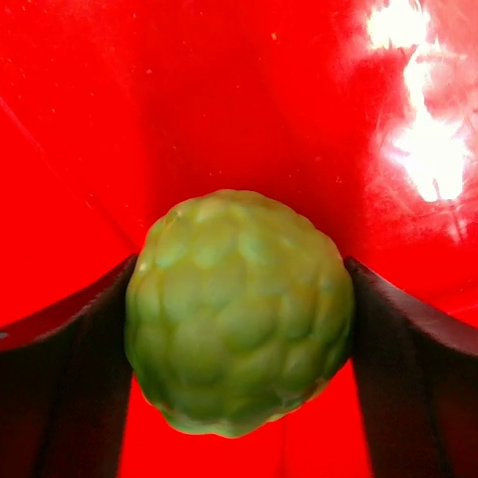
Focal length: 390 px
### whats the distance gripper tips -> the smooth green fruit
(in m) Leave out the unit.
0.054

